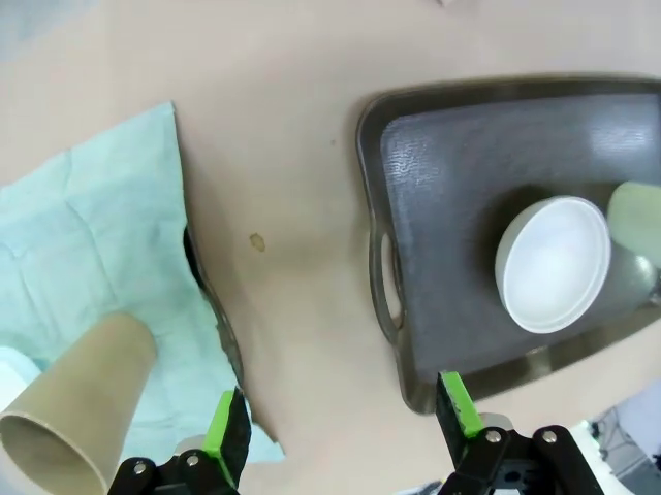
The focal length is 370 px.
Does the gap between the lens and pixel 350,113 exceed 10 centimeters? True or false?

true

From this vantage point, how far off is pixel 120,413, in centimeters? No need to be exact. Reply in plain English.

The camera is separated from pixel 120,413 by 21 centimeters.

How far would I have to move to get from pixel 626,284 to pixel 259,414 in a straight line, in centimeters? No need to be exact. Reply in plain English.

Between pixel 626,284 and pixel 259,414, the distance is 47 centimeters.

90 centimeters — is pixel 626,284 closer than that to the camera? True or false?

true

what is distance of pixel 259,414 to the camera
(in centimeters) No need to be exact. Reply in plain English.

Pixel 259,414 lies at roughly 36 centimeters from the camera.

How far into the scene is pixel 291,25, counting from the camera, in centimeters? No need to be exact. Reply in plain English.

The camera sees pixel 291,25 at a depth of 24 centimeters.

